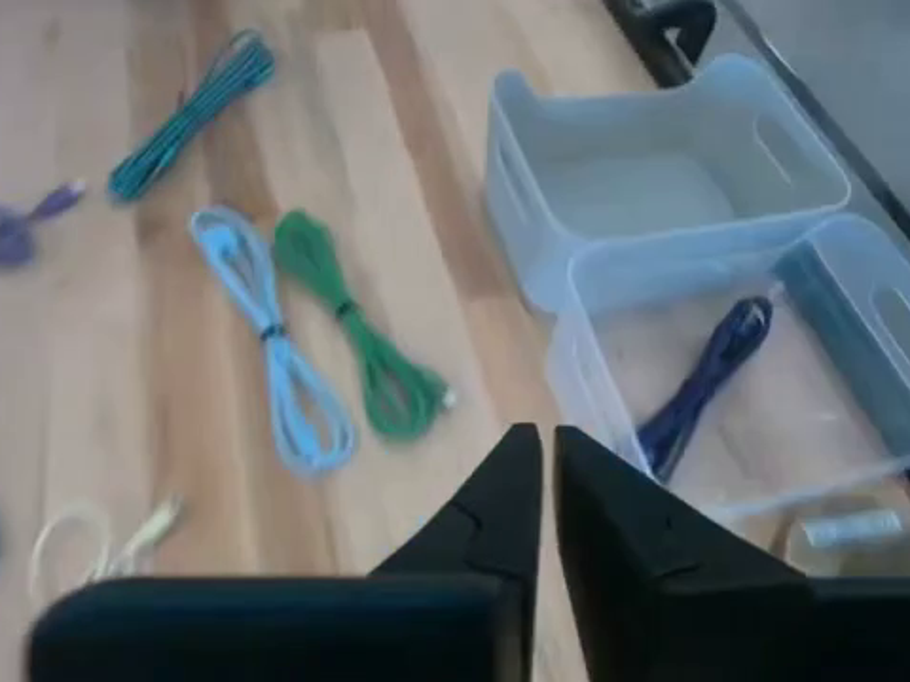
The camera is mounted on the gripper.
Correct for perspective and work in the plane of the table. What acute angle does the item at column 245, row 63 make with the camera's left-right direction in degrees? 72°
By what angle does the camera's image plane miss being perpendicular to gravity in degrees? 31°
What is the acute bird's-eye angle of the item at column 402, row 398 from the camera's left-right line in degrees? 54°
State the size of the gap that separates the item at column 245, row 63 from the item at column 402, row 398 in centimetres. 7.8 centimetres
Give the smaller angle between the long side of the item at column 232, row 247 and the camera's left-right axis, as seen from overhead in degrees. 62°
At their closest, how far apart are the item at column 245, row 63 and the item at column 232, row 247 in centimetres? 3.5 centimetres
